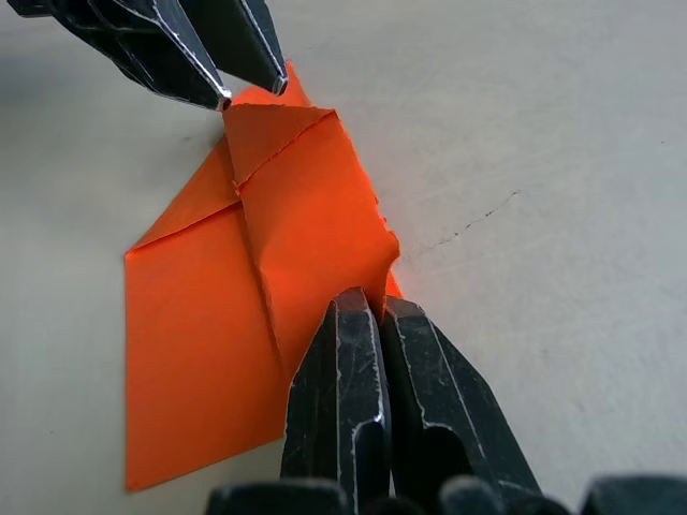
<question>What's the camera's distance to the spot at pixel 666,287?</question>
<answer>10.7 cm</answer>
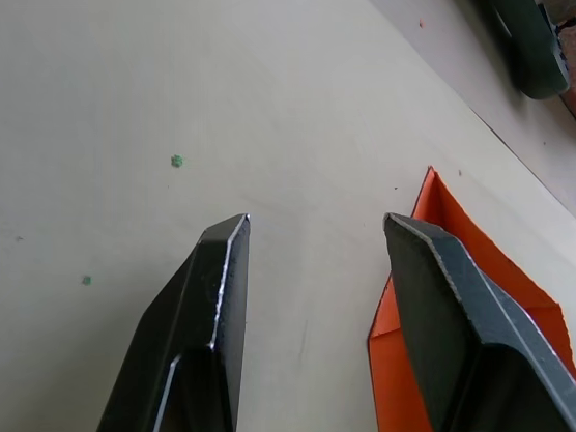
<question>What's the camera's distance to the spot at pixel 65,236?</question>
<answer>9.2 cm</answer>
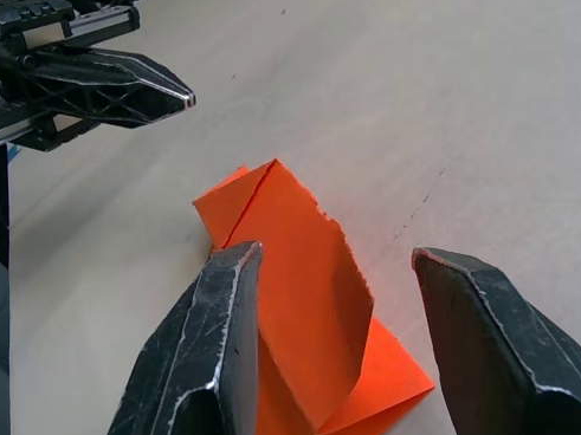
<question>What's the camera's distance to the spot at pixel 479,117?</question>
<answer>16.7 cm</answer>
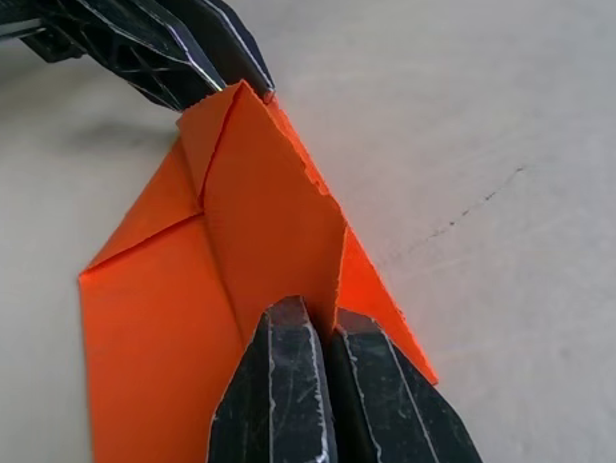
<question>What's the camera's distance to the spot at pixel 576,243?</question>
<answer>12.8 cm</answer>
